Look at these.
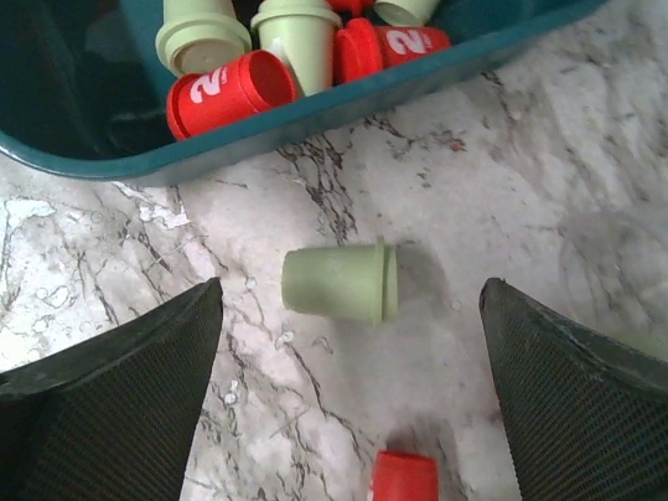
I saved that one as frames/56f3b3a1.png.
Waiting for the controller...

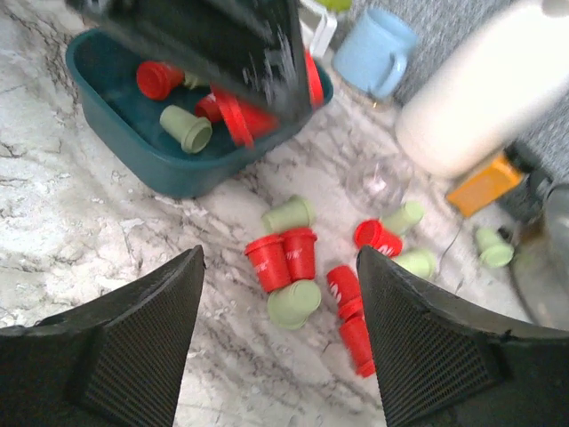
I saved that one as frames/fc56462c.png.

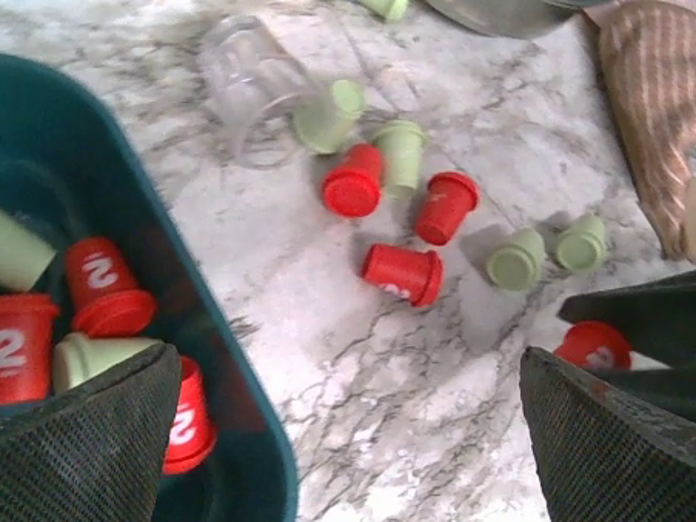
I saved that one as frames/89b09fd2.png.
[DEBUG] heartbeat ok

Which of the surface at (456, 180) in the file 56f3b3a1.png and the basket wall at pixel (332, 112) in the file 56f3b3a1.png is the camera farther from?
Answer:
surface at (456, 180) in the file 56f3b3a1.png
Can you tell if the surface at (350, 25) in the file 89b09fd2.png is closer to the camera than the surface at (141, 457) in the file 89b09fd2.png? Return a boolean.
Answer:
false
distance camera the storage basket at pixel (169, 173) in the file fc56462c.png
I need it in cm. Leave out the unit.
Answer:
26.3
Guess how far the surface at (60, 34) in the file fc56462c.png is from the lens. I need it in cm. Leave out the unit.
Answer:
35.8
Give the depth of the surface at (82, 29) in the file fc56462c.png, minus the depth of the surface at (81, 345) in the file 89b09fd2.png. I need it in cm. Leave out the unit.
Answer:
12.6
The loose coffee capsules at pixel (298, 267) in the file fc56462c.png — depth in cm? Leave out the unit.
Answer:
29.4
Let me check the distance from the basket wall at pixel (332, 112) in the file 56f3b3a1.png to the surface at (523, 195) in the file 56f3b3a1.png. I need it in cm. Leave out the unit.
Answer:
10.8
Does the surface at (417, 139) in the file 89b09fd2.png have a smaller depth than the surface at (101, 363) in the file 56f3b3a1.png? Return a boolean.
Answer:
false
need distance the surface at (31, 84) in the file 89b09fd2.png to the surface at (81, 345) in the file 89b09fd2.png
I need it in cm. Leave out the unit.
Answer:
11.5
